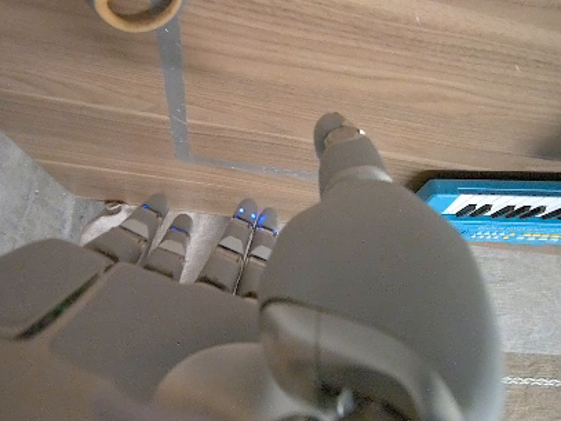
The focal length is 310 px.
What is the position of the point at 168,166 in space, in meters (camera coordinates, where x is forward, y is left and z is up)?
(0.432, 0.164, 0.059)

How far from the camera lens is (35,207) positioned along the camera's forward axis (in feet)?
1.455

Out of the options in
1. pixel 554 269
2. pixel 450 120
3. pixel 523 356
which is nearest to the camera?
pixel 450 120

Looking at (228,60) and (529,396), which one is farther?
(529,396)

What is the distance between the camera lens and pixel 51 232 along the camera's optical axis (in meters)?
0.503

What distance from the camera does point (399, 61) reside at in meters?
0.248

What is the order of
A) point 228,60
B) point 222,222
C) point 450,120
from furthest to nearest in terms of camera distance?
point 222,222 → point 450,120 → point 228,60

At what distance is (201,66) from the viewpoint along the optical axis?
0.251m

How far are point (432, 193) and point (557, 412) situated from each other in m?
0.667

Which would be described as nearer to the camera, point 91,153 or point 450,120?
point 450,120

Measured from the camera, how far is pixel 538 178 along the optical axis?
0.438 meters

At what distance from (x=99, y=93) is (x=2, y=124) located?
0.169 meters

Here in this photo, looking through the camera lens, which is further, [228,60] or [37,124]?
[37,124]

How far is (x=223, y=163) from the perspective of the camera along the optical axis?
1.375ft

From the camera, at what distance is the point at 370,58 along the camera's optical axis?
245mm

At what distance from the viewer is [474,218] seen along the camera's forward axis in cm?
47.1

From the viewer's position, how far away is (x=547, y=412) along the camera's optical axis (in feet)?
2.375

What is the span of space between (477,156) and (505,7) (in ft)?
0.691

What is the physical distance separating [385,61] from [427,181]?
0.222m

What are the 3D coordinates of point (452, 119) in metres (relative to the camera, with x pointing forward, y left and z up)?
(0.319, -0.167, 0.083)

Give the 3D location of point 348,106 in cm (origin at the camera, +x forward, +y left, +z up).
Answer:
(30.1, -6.3, 9.1)

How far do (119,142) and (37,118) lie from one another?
0.284 feet

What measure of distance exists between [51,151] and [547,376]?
3.497ft
